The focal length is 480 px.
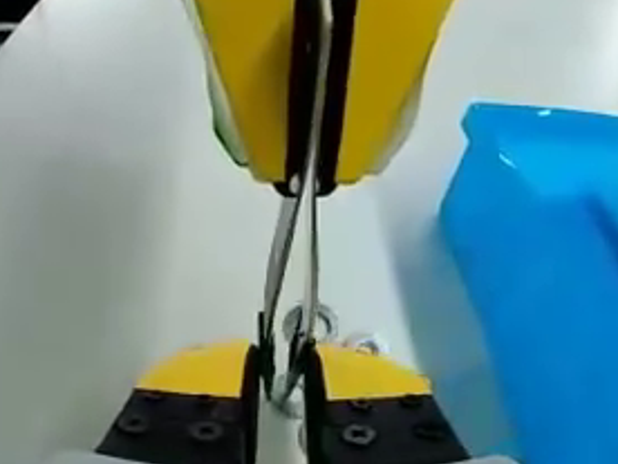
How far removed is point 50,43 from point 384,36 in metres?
0.259

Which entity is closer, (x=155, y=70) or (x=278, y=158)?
(x=278, y=158)

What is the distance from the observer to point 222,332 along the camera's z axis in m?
0.153

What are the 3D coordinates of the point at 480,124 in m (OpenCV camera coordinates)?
(0.063, -0.037, 0.161)

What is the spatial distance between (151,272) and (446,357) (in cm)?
10.8

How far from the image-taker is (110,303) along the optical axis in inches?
5.89

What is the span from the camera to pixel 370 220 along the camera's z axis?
195 mm

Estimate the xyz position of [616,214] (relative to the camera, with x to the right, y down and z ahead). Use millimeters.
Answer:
(163, -1, 213)

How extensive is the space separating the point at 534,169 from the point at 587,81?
207 mm

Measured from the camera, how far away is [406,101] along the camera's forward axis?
0.210 ft

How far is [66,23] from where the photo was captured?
0.257m

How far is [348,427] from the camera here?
0.080 metres

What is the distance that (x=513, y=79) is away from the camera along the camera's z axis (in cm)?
30.3

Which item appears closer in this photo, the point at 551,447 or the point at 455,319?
the point at 551,447

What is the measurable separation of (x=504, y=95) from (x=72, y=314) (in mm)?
278

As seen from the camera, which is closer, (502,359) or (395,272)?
(502,359)

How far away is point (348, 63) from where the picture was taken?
61 mm
